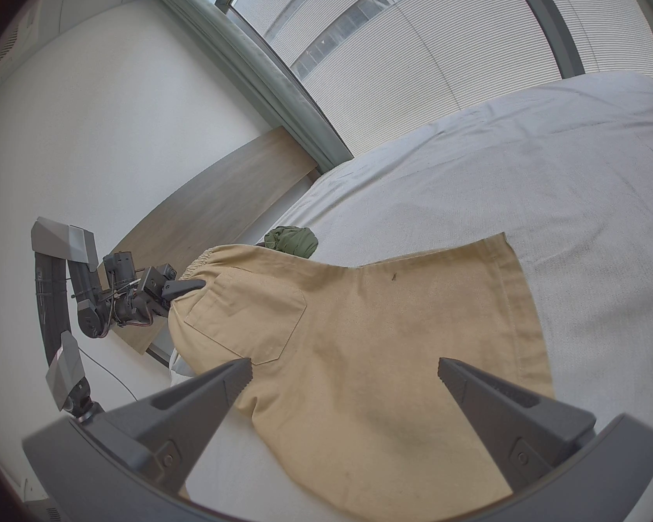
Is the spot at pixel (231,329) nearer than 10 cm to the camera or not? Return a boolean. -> False
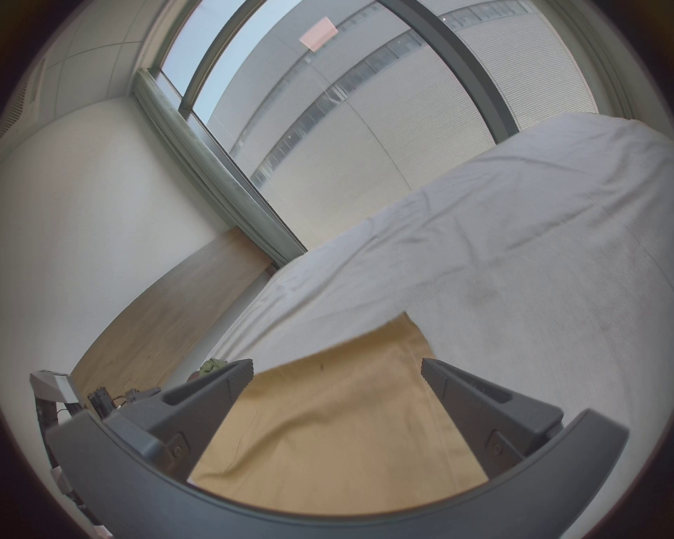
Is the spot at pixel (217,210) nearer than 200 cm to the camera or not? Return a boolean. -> True
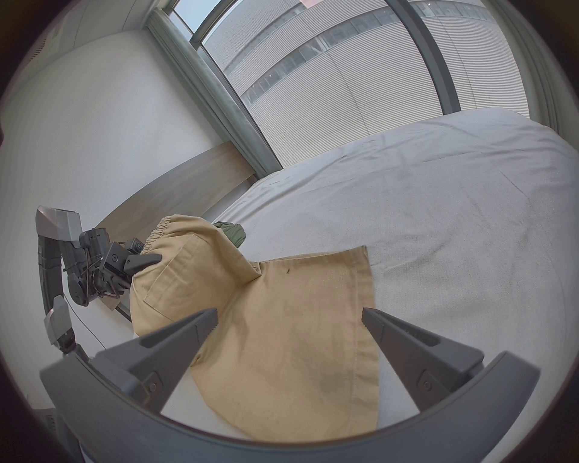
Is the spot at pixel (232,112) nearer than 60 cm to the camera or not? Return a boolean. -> False
